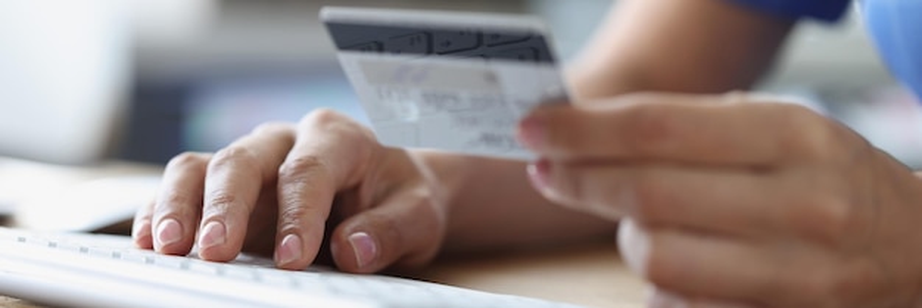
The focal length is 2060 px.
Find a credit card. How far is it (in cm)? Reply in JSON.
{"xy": [445, 75], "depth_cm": 75.5}
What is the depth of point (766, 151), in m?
0.743
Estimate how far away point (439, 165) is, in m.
1.060
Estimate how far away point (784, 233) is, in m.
0.754
